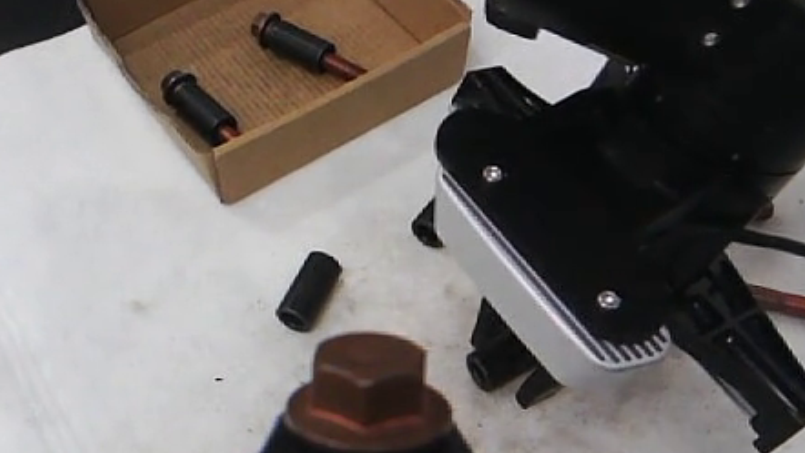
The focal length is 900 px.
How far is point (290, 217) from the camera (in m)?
0.44
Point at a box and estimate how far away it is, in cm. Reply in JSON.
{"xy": [310, 124], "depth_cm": 43.3}
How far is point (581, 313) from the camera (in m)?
0.22
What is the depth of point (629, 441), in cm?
36.5
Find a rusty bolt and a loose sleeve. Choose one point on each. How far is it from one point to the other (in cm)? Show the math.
Rusty bolt: pixel (368, 390), depth ≈ 10.5 cm
Loose sleeve: pixel (310, 290), depth ≈ 39.6 cm
Gap across the image ≈ 2.0 cm
Depth gap = 39.6 - 10.5 = 29.1 cm
Total distance = sqrt(gap across the image^2 + depth gap^2) = sqrt(2.0^2 + 29.1^2) = 29.2 cm
